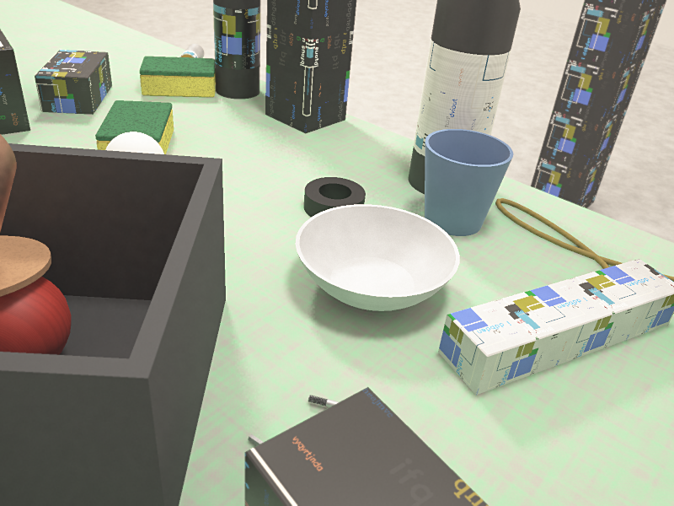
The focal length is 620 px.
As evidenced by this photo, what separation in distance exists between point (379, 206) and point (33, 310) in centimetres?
28.9

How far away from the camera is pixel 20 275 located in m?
0.36

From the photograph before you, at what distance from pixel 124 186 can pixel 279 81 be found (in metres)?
0.38

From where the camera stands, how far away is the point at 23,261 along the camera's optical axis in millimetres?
377

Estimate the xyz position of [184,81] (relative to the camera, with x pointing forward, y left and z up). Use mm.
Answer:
(804, 199, 223)

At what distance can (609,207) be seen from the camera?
226.1 centimetres

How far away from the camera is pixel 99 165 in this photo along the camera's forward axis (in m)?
0.40

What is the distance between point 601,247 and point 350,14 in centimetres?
38.1

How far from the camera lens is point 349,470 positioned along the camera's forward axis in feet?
0.89

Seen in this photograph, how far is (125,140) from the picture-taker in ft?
1.87

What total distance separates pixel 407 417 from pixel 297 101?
45.5cm

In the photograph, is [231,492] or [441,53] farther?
[441,53]

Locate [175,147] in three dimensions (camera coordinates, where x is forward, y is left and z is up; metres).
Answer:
(0.692, 0.181, 0.118)

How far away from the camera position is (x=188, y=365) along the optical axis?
0.33 meters

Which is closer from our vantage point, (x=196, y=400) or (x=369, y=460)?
(x=369, y=460)

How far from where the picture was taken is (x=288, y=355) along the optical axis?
1.424ft

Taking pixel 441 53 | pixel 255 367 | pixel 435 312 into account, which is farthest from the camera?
pixel 441 53

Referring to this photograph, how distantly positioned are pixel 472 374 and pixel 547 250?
21.0 centimetres

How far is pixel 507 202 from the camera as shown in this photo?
641 mm

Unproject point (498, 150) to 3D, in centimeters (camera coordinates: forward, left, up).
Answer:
(58.1, -15.2, 9.6)

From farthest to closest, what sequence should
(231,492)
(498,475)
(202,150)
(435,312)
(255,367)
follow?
1. (202,150)
2. (435,312)
3. (255,367)
4. (498,475)
5. (231,492)

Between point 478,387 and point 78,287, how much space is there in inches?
11.68
